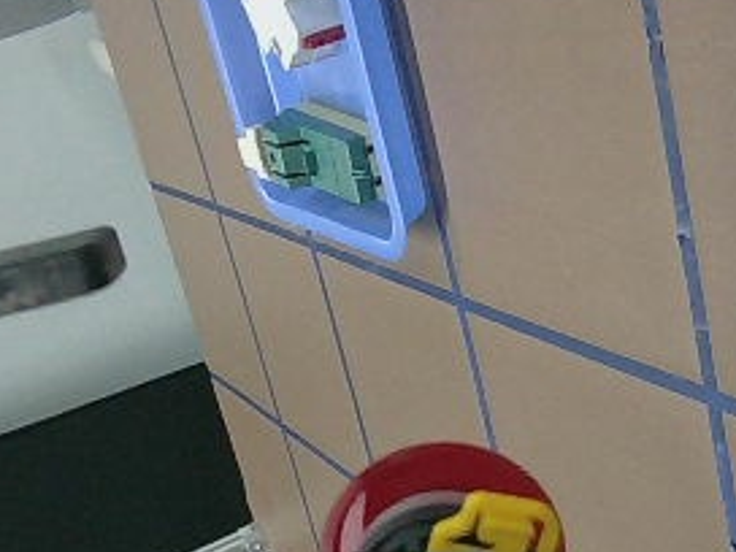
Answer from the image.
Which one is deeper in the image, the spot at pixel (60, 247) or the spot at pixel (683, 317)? The spot at pixel (683, 317).
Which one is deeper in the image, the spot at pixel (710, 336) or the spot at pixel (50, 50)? The spot at pixel (50, 50).
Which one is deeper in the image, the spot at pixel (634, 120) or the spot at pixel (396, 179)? The spot at pixel (396, 179).
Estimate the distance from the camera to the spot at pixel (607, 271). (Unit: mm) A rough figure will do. About 619 mm.
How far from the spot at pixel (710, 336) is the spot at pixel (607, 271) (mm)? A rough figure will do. About 74 mm.
